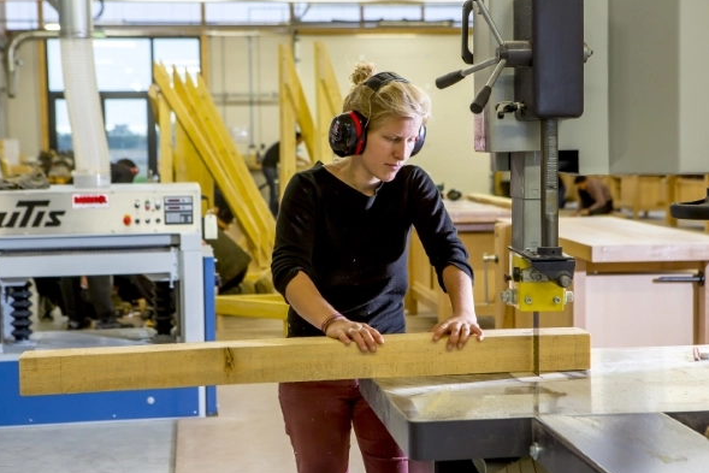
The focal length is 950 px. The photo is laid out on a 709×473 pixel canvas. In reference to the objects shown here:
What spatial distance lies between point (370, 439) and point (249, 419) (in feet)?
7.58

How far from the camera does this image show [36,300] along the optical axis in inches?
282

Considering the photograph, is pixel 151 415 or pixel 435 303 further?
pixel 435 303

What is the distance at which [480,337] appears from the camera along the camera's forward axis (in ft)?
5.86

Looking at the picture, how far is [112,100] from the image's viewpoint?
1389cm

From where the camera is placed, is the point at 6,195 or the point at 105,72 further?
the point at 105,72

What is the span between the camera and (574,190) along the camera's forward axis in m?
15.9

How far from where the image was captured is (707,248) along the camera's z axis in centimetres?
339

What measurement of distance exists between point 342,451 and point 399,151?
24.9 inches

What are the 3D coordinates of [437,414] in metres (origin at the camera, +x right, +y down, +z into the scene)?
(0.13, 0.27, 1.46)

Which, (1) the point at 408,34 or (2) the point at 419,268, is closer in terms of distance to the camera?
(2) the point at 419,268

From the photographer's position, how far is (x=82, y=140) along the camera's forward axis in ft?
13.4

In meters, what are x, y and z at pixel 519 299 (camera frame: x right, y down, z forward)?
(0.27, 0.10, 1.58)

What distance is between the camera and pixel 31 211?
153 inches

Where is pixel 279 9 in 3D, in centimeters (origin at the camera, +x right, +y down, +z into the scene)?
(-110, -334, 1400)

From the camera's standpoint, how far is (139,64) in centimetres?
1393

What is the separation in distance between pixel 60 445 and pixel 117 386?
2304 mm

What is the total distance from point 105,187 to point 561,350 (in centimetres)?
272

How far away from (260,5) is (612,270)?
11.3 metres

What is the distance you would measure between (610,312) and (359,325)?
1.98 meters

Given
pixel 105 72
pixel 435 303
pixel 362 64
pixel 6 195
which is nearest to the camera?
pixel 362 64

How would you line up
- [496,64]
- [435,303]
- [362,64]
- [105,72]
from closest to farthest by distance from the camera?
[496,64] < [362,64] < [435,303] < [105,72]

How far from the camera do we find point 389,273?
2.02 meters
